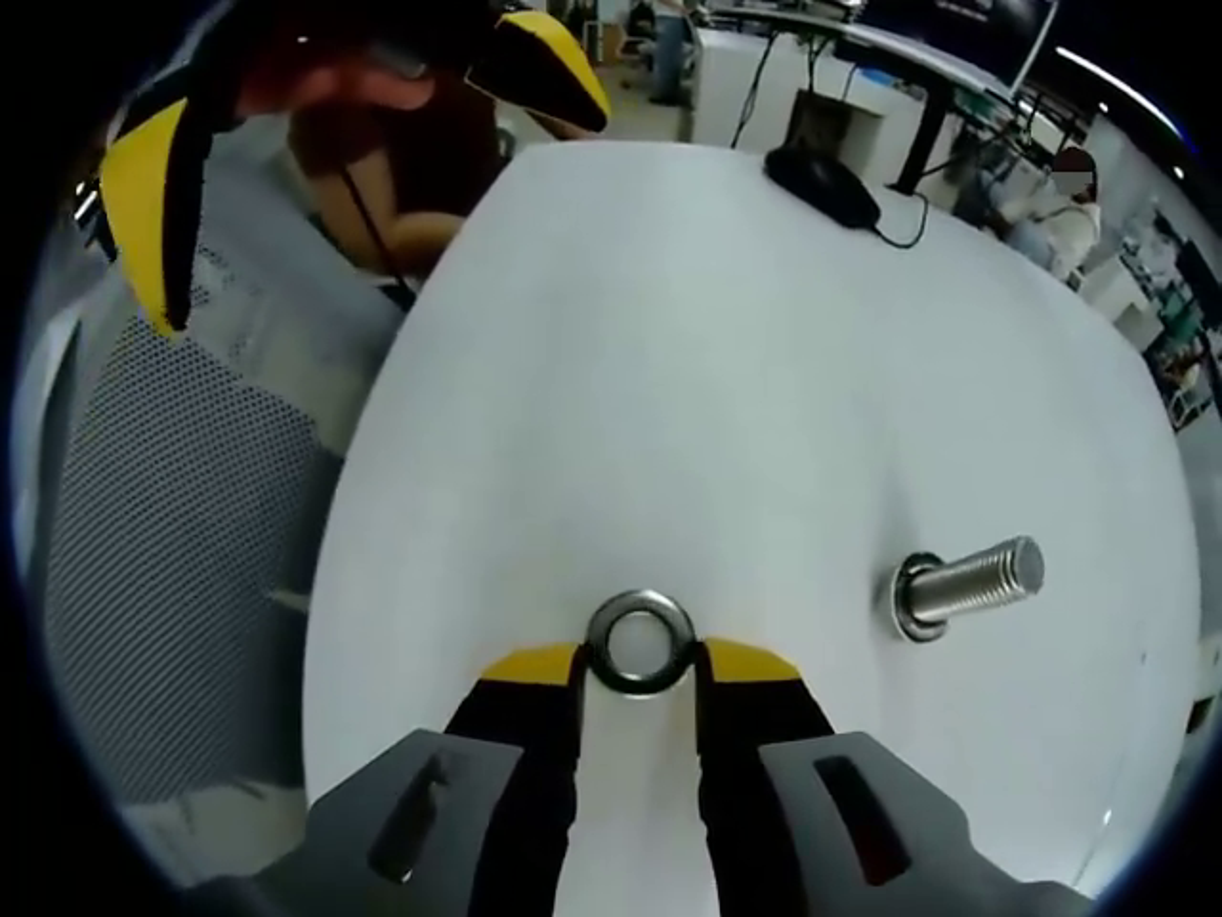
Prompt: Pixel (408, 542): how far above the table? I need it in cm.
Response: 0.0 cm

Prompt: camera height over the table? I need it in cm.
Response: 14.1 cm

